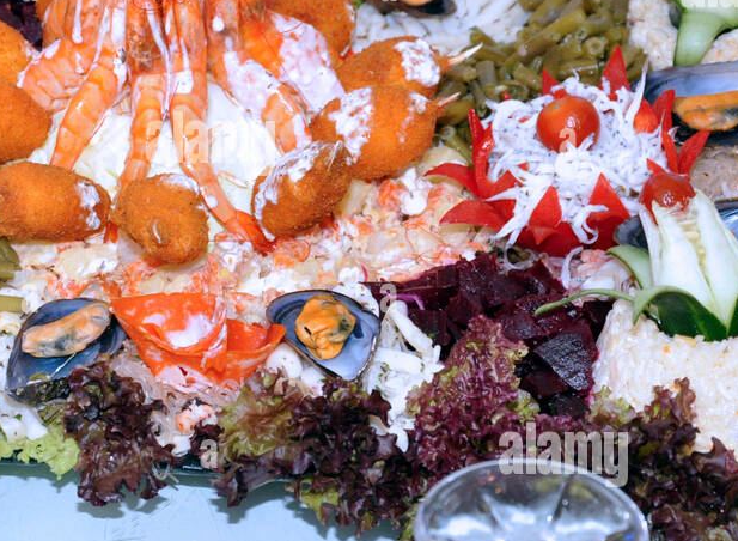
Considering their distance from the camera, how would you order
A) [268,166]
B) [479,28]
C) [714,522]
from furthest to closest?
[479,28] → [268,166] → [714,522]

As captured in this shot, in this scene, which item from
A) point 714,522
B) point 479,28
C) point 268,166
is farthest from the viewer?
point 479,28

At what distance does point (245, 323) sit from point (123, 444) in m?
0.28

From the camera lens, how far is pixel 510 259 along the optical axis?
2.59 m

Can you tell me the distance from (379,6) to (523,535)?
1.44 m

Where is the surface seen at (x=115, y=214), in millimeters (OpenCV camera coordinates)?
(-375, -82, 2530)

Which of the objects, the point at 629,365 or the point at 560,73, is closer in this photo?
the point at 629,365

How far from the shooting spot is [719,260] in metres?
2.32

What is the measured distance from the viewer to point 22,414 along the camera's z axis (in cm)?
230

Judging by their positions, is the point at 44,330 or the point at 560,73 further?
the point at 560,73

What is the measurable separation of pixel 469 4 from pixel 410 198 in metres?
0.59

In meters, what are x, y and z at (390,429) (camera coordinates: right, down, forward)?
(0.03, 0.21, 2.33)

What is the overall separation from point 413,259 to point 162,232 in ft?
1.35

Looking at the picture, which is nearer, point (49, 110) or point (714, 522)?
point (714, 522)

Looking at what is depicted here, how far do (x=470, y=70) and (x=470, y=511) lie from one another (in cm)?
119

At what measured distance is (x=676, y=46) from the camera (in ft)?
9.60

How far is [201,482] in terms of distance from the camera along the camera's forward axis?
2.30 meters

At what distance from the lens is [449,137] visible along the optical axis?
111 inches

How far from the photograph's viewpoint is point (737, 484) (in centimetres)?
222

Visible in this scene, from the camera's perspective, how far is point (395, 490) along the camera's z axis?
224 centimetres

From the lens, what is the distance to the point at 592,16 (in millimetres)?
3017

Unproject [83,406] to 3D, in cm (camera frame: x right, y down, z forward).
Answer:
(-38, 18, 226)

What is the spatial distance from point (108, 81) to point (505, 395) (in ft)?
2.62
